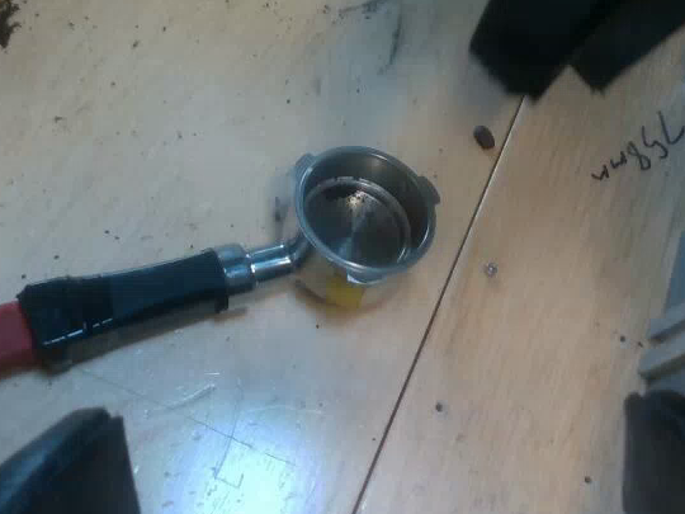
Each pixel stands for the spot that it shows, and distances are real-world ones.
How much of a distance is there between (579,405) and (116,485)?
264mm

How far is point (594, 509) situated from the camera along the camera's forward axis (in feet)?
1.04

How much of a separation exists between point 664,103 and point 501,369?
0.622 feet

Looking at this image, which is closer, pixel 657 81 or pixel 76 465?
pixel 76 465

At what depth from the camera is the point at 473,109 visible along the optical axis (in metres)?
0.39

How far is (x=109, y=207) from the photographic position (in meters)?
0.33

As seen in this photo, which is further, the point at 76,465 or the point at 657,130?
the point at 657,130

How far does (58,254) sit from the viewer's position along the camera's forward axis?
0.31 metres

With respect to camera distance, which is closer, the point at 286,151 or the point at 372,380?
the point at 372,380

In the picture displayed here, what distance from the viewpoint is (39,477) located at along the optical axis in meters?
0.09

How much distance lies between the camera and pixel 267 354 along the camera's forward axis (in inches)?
12.39

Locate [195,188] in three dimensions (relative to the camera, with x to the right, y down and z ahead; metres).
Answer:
(-0.064, -0.030, 0.337)

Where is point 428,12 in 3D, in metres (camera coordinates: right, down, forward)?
(0.045, -0.129, 0.409)

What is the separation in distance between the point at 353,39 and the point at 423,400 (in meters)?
0.18

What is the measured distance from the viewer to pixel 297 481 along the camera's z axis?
0.974ft

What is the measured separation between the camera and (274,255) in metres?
0.31

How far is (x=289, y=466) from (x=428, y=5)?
25.0 cm
